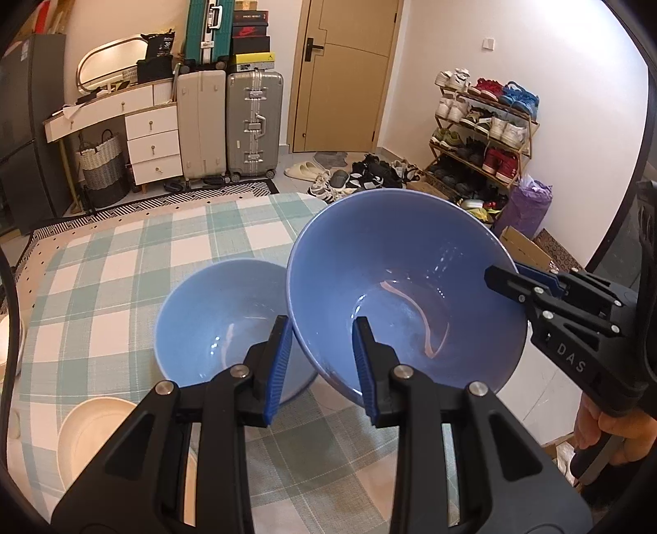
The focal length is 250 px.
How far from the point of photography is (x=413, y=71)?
2.126 m

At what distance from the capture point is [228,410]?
6.2 centimetres

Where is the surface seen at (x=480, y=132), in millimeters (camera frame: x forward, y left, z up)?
(1330, -1090, 872)

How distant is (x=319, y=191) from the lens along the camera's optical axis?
1.774 metres

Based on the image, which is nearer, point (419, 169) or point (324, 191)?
point (324, 191)

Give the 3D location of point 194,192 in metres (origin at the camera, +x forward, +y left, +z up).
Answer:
(1.706, 0.982, 0.503)

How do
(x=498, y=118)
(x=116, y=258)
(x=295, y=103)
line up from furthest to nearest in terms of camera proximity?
1. (x=295, y=103)
2. (x=498, y=118)
3. (x=116, y=258)

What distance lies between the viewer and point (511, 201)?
1.256 m

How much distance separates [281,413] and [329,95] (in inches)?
107.53

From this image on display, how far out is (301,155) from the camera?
251.8 cm

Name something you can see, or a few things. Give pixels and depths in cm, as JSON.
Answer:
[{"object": "raised blue bowl", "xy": [405, 296], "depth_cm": 23.2}, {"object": "counter", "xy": [123, 263], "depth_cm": 43.0}]

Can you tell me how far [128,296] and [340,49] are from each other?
8.916 ft

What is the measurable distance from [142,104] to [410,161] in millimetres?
2638

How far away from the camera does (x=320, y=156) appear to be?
2588mm

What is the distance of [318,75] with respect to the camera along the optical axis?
6.668ft

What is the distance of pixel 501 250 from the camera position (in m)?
0.185

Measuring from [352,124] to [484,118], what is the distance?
1.634 m

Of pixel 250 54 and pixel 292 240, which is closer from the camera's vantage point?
pixel 292 240
